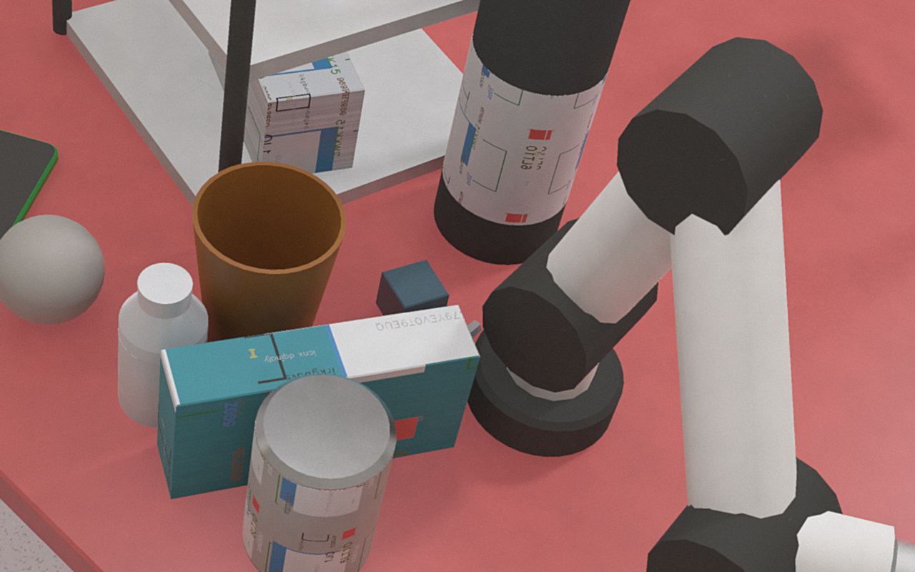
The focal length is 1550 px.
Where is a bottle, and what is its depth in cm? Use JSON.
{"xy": [152, 332], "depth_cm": 86.3}
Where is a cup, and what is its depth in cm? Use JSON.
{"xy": [265, 236], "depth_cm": 95.4}
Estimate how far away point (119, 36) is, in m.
1.119
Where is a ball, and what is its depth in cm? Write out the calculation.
Location: (49, 269)
Edges: (52, 215), (52, 324)
Size in pixels = 324 - 215 = 109 px
Real size ≈ 6.5 cm
Distance = focal length * real size / size in pixels = 1550 * 6.5 / 109 = 92.4 cm
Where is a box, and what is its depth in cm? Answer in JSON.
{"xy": [248, 370], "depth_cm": 84.5}
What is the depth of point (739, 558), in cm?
75.7
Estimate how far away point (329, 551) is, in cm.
83.2
